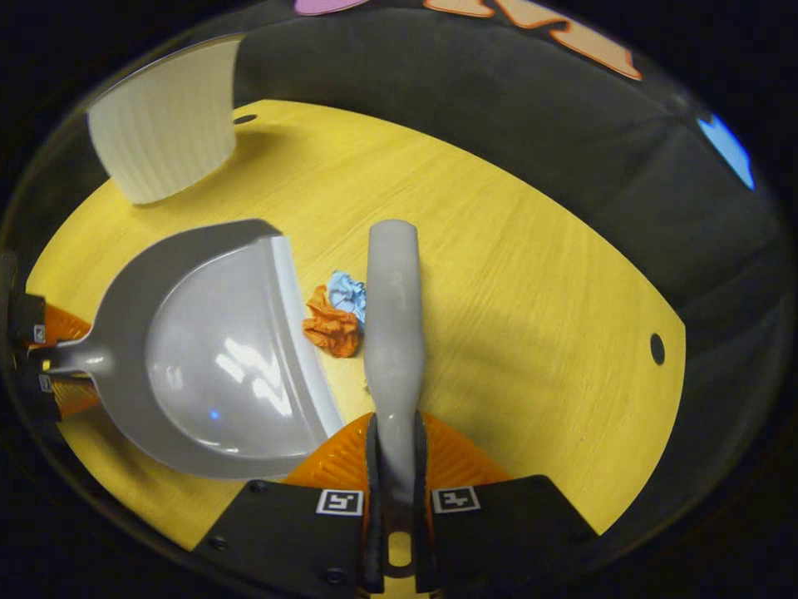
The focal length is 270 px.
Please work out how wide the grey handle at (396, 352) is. 3 centimeters.
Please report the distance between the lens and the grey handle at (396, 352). 12 centimeters.
